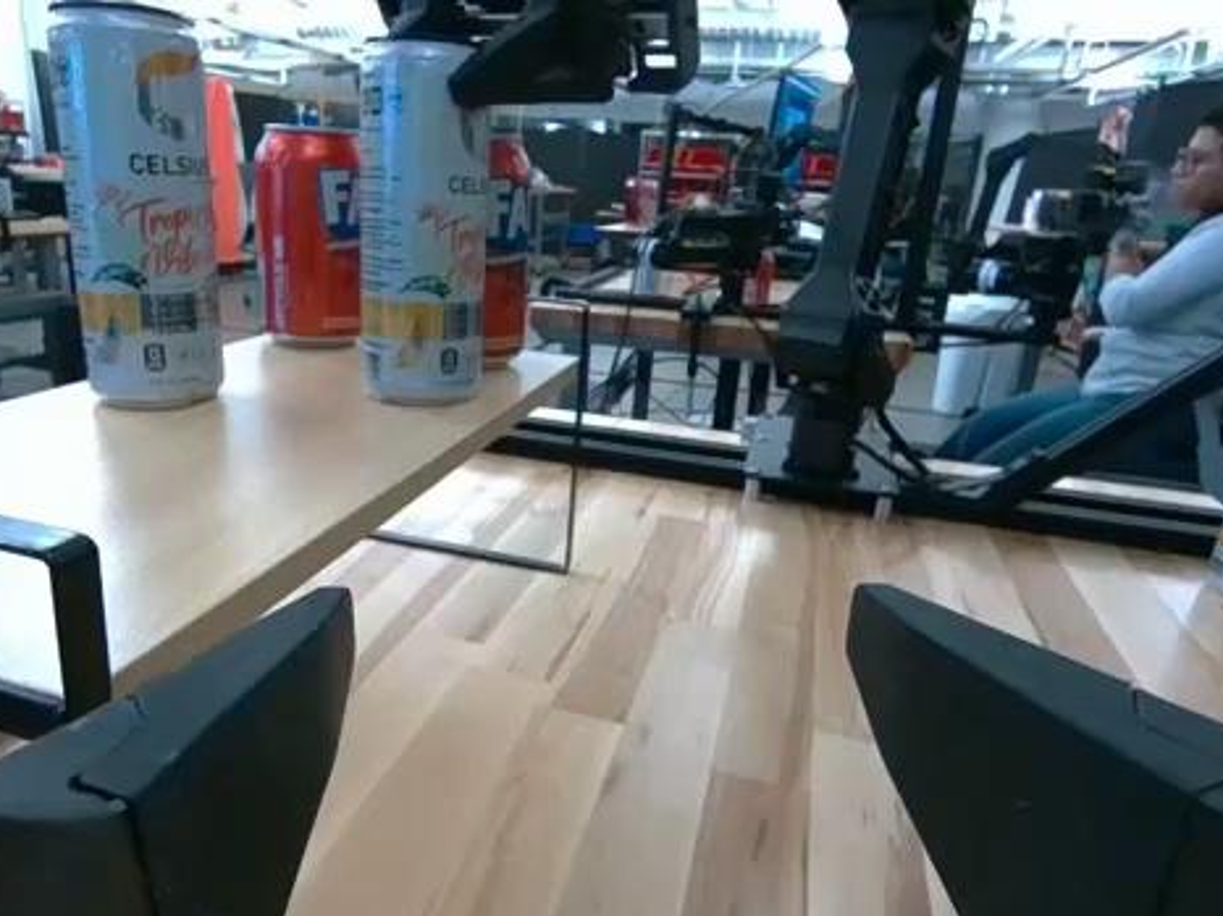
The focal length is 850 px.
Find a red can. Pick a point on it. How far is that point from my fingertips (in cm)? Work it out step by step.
Where the fingertips would meet: at (612, 628), depth ≈ 11.0 cm
Red can: at (308, 156), depth ≈ 46.0 cm
Forward = object depth - fingertip depth = 46.0 - 11.0 = 35.0 cm
Right of the fingertips ≈ -13.2 cm
Down from the fingertips ≈ -19.5 cm
Straight-line distance = √(forward² + right² + down²) = √(35.0² + (-13.2)² + (-19.5)²) = 42.2 cm
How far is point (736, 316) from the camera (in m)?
1.841
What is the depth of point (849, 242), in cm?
66.6
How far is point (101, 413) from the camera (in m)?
0.354
